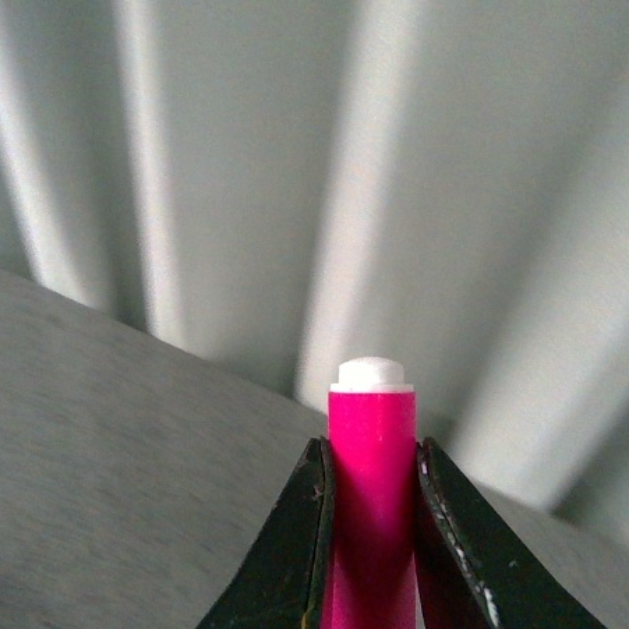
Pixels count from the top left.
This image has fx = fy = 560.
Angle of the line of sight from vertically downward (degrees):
51
